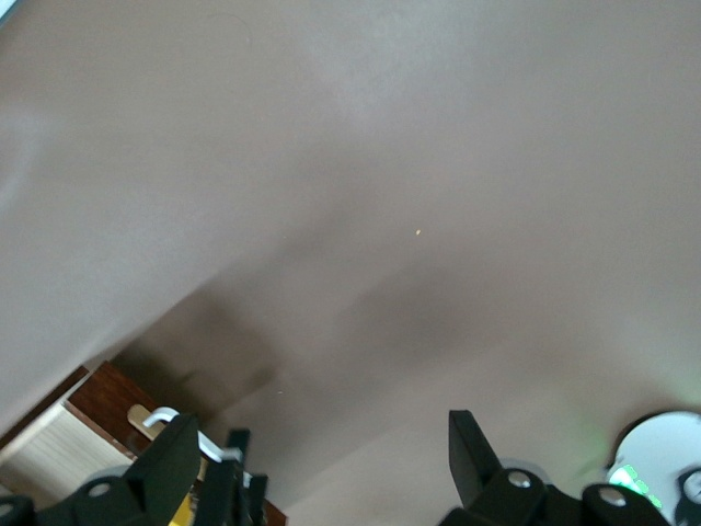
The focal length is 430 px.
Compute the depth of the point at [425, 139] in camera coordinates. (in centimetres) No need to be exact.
Maybe 51 centimetres.
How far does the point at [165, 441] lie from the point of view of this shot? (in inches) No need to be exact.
About 5 inches.
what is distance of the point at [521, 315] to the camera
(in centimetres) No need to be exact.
It's roughly 58 centimetres from the lens.
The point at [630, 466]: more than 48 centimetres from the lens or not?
yes
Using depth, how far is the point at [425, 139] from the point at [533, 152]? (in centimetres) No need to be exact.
Estimated: 13 centimetres.
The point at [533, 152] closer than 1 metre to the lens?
yes
